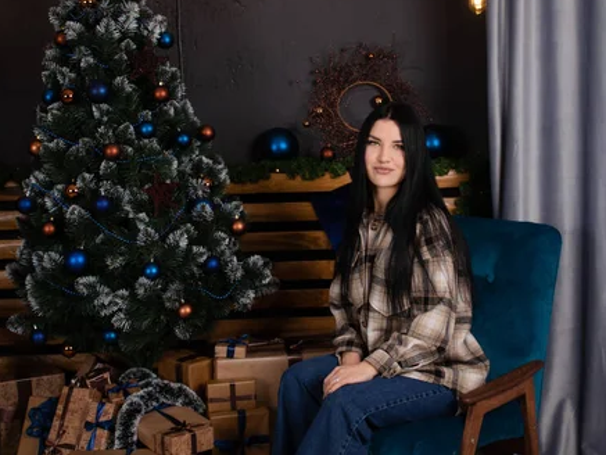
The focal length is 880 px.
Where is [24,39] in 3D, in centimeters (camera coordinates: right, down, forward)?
(-146, -98, 462)

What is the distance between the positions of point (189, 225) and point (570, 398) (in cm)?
154

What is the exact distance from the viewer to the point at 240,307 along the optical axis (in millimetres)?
3430

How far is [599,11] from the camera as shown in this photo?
3053 mm

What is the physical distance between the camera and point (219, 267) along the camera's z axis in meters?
3.36

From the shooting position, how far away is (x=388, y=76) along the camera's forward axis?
177 inches

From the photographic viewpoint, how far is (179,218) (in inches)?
130

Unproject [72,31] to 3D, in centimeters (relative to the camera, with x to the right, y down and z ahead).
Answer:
(-85, -72, 325)

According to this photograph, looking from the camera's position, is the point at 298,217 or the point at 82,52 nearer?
the point at 82,52

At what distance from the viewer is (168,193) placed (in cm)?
331

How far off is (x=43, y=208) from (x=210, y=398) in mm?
981

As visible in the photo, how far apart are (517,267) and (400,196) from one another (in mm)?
464

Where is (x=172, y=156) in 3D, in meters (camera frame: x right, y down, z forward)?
(-0.49, -0.27, 3.31)

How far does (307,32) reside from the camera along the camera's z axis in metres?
4.64

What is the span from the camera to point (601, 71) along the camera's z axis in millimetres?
3061

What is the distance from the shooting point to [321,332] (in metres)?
3.95

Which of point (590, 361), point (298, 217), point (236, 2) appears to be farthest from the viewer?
point (236, 2)

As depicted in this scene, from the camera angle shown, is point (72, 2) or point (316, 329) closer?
point (72, 2)

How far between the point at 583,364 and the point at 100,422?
1.73 meters

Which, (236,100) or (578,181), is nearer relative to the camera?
(578,181)

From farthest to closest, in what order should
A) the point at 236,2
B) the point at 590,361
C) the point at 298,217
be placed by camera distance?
the point at 236,2 > the point at 298,217 > the point at 590,361

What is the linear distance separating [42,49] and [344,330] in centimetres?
272

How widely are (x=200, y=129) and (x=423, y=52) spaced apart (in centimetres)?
161
